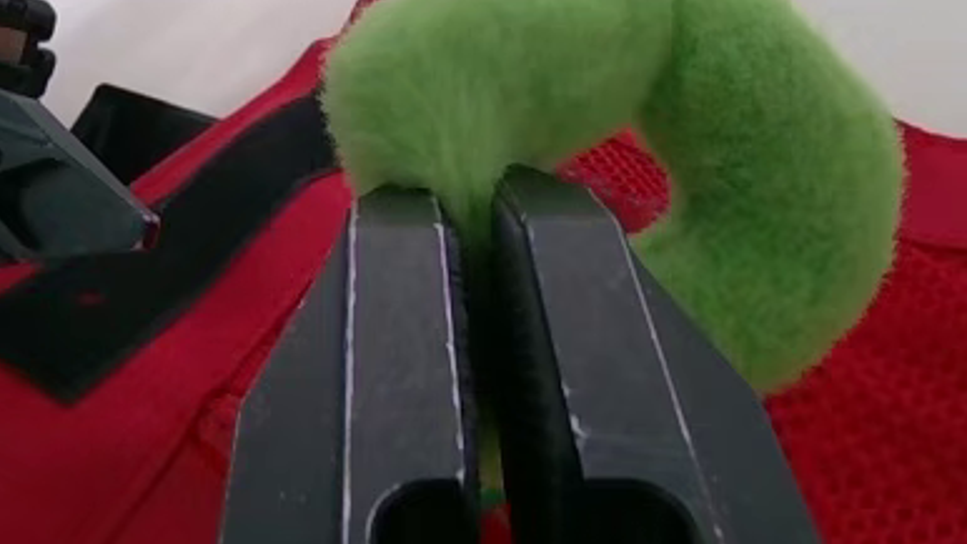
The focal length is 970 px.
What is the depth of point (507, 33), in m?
0.10
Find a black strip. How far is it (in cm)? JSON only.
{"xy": [81, 317], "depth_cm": 16.6}
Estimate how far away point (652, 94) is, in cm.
10.6
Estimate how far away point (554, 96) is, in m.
0.10
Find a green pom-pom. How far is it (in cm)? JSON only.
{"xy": [504, 61], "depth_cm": 9.7}
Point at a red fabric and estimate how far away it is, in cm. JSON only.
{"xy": [965, 442], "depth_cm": 14.4}
